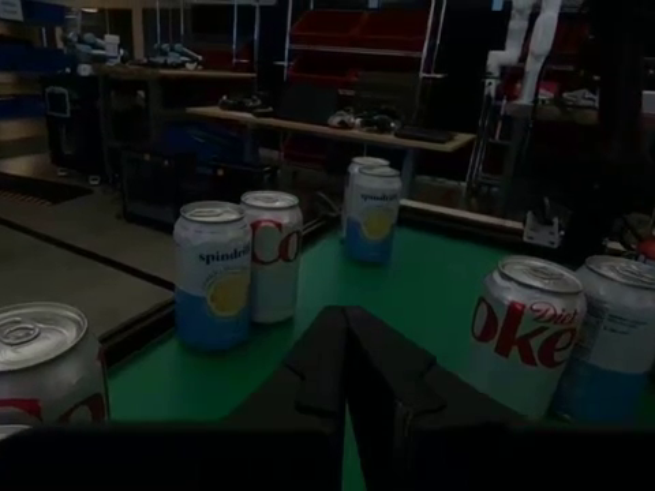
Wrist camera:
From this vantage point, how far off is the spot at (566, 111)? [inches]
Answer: 97.3 inches.
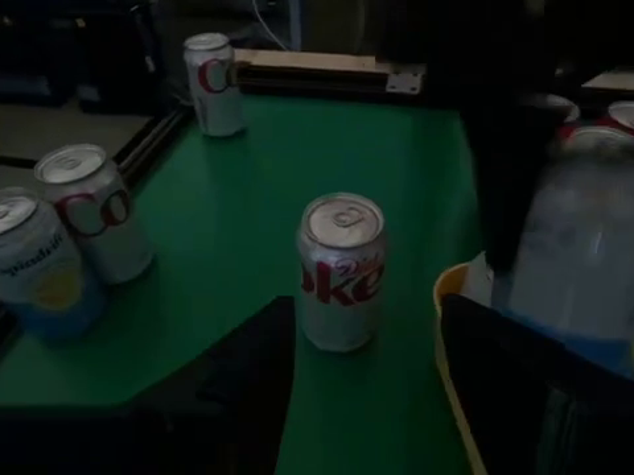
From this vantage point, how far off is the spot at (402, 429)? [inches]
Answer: 12.0 inches.
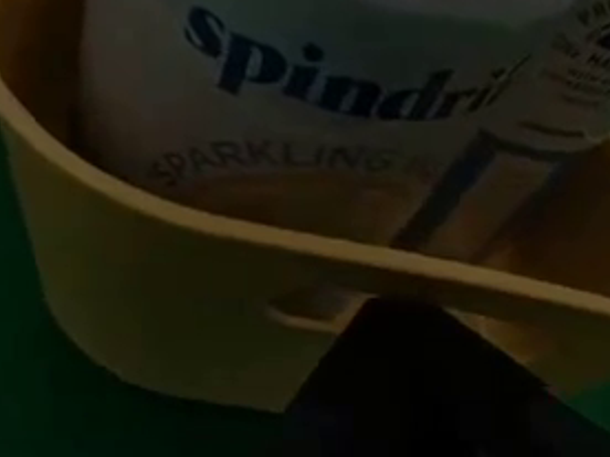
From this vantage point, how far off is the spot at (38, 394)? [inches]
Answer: 6.0 inches.
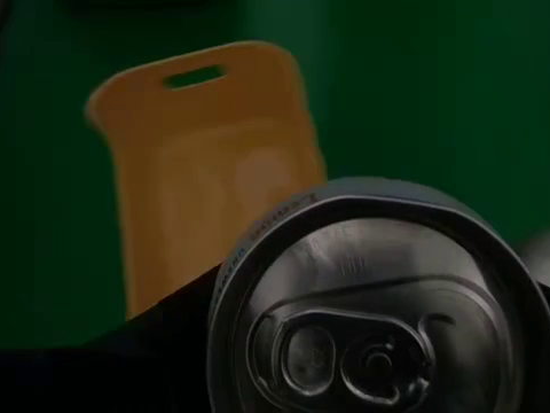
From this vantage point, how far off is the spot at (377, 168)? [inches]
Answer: 12.4 inches.
